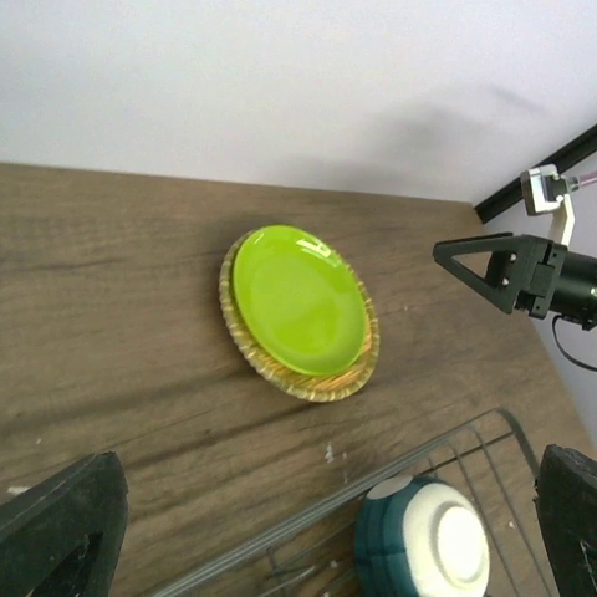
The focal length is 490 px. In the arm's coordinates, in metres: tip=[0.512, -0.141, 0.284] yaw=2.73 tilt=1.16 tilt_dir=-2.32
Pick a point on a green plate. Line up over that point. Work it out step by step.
Green plate: at (300, 301)
Spot straight below the gripper: (44, 585)
Gap right in the picture ≈ 0.147 m
Gap up in the picture ≈ 0.242 m
Picture right, in the arm's axes = (cos(yaw), sin(yaw)) = (cos(2.73), sin(2.73)) = (-0.916, 0.400)
Picture up, in the arm's axes = (-sin(yaw), cos(yaw)) = (-0.400, -0.916)
Move = gap right × picture right + gap up × picture up = 0.147 × (-0.916, 0.400) + 0.242 × (-0.400, -0.916) = (-0.231, -0.163) m
Goal = tip + move = (0.512, -0.141) + (-0.231, -0.163) = (0.281, -0.304) m
Distance to move = √((-0.231)² + (-0.163)²) = 0.283 m
Lined up before the move (within 0.02 m)? 0.283 ≥ 0.02, so no
